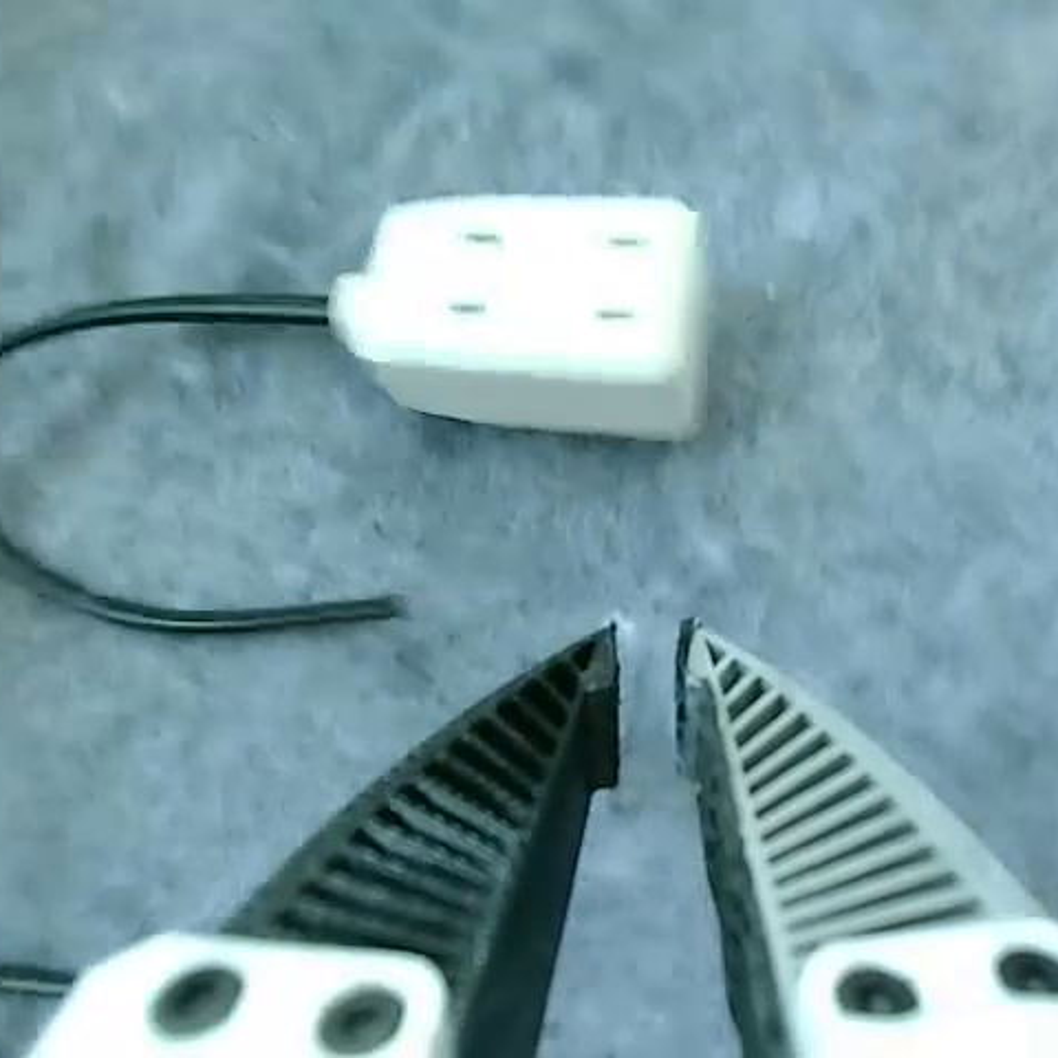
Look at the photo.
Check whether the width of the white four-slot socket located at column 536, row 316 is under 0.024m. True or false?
false

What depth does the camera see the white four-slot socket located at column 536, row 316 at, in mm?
Its depth is about 144mm.

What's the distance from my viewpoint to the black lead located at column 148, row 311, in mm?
Estimated at 171mm.

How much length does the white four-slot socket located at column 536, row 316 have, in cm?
About 5.7cm, I think.

